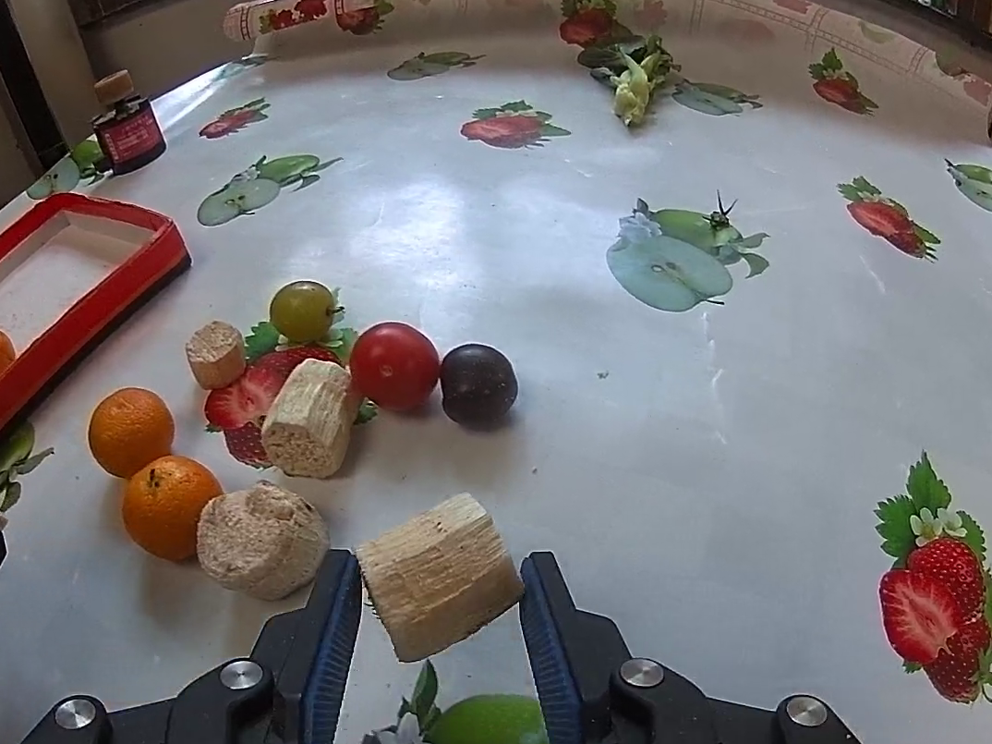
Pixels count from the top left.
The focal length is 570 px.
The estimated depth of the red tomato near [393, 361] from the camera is 7.4 in.
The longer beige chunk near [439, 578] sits 4.3 in from the camera.
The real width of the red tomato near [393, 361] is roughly 1.2 in.
